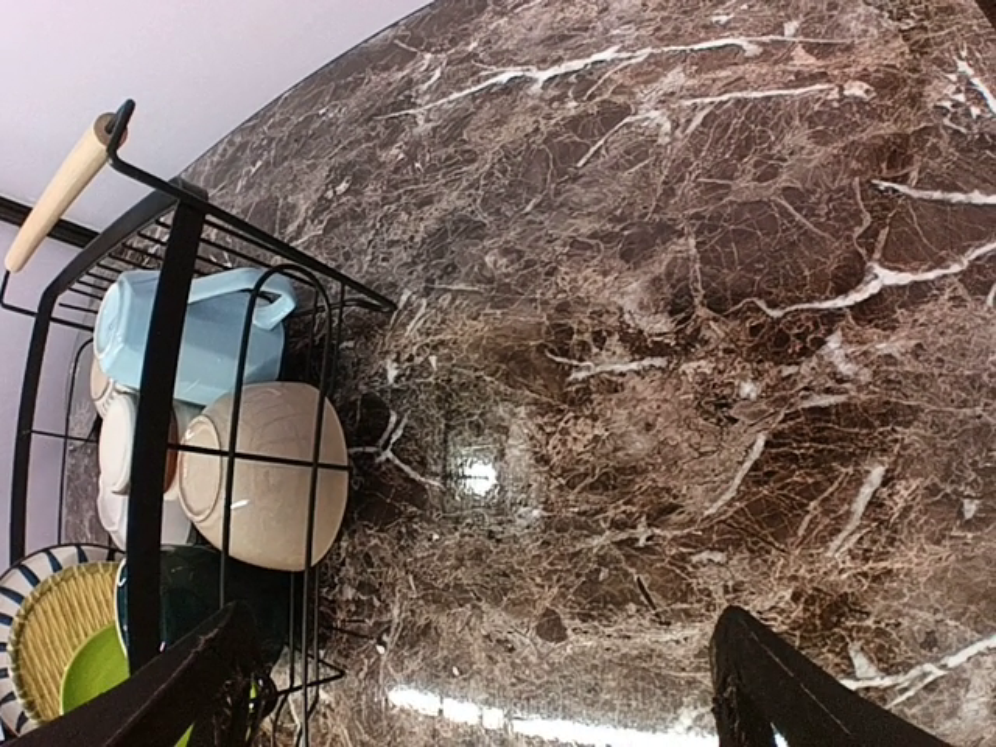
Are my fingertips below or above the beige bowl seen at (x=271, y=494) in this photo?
Below
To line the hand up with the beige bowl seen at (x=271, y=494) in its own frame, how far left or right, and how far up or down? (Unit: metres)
Left 0.107 metres, then down 0.074 metres
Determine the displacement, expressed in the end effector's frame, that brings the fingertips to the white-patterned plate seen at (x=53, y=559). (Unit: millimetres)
Left 328 millimetres, then down 168 millimetres, then forward 145 millimetres
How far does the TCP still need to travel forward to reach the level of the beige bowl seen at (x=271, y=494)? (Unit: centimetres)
13.6 centimetres
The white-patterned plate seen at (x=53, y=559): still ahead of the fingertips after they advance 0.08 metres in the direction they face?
Yes
